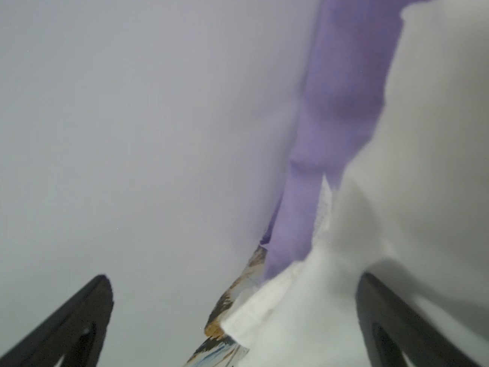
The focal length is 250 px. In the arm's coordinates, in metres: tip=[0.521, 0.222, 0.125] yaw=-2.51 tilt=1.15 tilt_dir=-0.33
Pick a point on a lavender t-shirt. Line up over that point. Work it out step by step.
Lavender t-shirt: at (342, 102)
Where the gripper would land: (293, 282)
Offset right in the image: about 0.030 m
Offset up in the image: about 0.078 m
Image right, in the arm's axes = (cos(yaw), sin(yaw)) = (cos(-2.51), sin(-2.51)) = (-0.807, -0.590)
Image up, in the arm's axes = (-sin(yaw), cos(yaw)) = (0.590, -0.807)
Move = offset right * image right + offset up * image up = 0.030 * (-0.807, -0.590) + 0.078 * (0.590, -0.807) = (0.022, -0.081) m
New position = tip + move = (0.521, 0.222) + (0.022, -0.081) = (0.543, 0.141) m
Distance to move = sqrt(0.022^2 + (-0.081)^2) = 0.084 m
Lined up before the move (within 0.02 m)? 0.084 >= 0.02, so no
